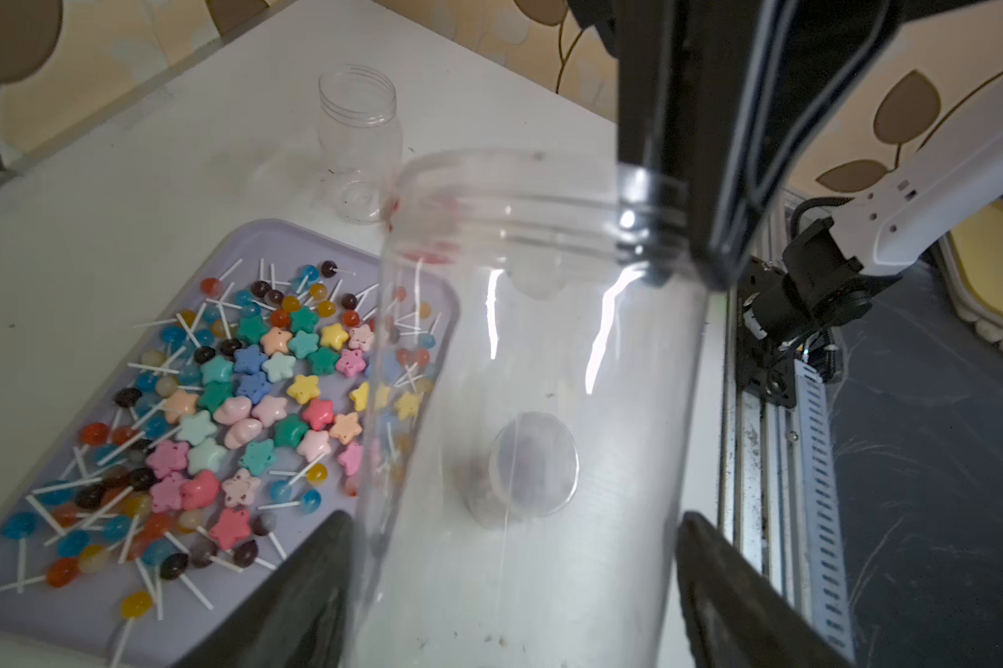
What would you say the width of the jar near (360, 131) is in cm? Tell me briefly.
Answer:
Around 7.1 centimetres across.
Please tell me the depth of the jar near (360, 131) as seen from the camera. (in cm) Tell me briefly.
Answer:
Depth: 34.3 centimetres.
